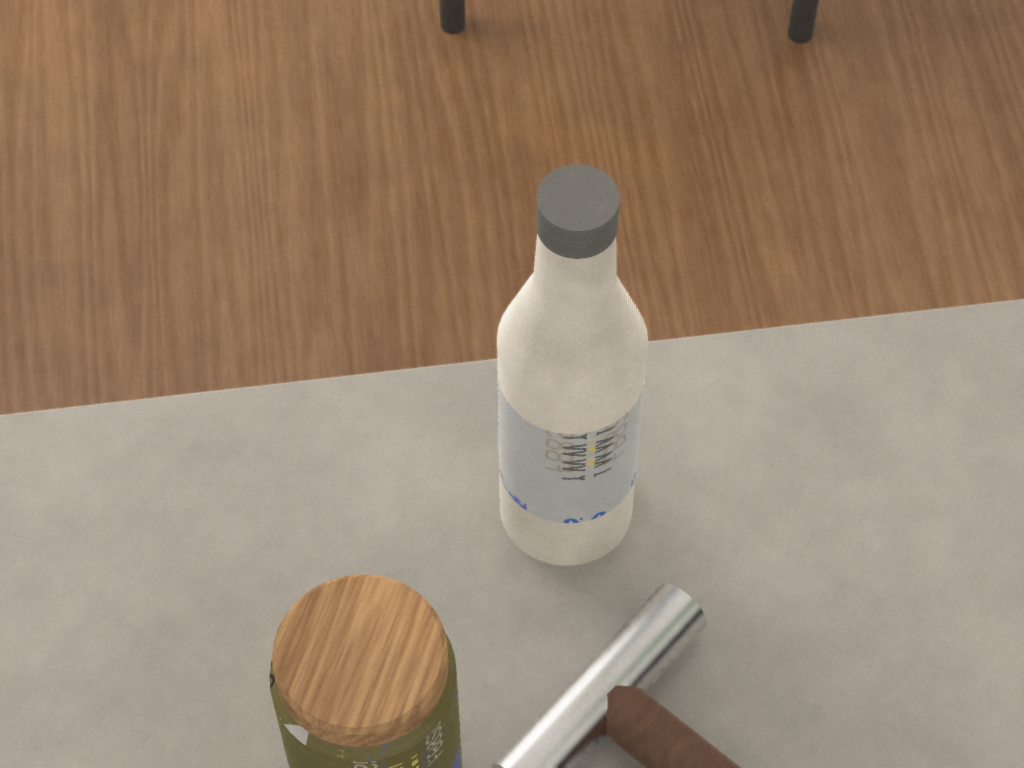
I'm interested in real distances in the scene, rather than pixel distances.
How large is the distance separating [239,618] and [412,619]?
0.598ft

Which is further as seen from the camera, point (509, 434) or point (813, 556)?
point (813, 556)

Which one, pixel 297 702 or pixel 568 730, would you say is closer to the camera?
pixel 297 702

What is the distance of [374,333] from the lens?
2099mm

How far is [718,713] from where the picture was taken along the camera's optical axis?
2.954 ft

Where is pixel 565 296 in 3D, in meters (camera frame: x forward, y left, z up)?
(0.785, -0.020, 0.033)

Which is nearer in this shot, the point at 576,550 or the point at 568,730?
the point at 568,730

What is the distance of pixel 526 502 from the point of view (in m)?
0.90

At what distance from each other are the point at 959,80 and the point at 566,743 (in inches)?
61.03

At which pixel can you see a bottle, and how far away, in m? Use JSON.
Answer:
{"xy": [571, 380], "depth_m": 0.814}

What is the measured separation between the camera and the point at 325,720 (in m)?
0.74

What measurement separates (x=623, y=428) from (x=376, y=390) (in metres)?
0.17

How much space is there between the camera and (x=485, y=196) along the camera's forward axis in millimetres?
2189

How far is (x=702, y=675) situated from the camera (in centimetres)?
91.0

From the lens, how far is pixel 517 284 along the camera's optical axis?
6.988 feet

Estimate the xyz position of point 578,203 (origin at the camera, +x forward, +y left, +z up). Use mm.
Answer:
(757, -24, 65)

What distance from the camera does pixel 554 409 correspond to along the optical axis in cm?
82.7

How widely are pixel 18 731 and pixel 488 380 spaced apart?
26.5cm
